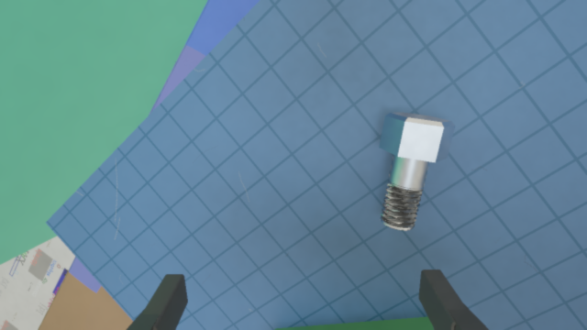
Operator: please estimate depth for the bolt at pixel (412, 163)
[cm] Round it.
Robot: 14 centimetres
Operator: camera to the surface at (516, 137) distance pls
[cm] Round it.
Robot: 15 centimetres
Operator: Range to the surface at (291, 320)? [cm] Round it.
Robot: 20 centimetres
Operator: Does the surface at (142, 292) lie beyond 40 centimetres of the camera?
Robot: no
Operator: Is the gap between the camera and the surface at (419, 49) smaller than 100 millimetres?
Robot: no
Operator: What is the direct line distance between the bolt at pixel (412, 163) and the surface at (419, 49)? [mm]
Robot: 51 millimetres
